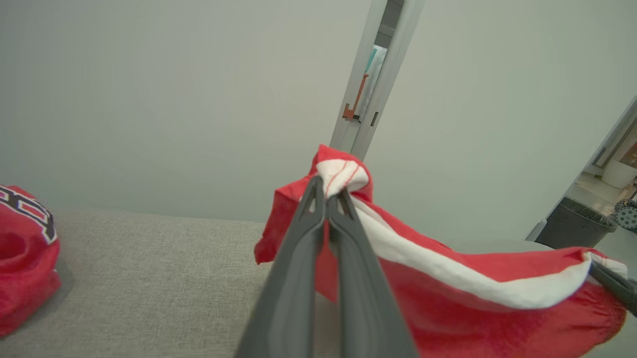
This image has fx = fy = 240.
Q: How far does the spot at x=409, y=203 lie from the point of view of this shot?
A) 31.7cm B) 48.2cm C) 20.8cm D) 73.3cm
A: D) 73.3cm
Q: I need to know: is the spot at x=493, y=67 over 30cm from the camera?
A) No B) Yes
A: B) Yes
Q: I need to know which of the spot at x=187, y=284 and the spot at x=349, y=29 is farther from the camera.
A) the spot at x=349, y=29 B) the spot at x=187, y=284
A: A) the spot at x=349, y=29
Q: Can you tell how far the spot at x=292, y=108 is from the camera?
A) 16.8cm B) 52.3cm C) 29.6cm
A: B) 52.3cm
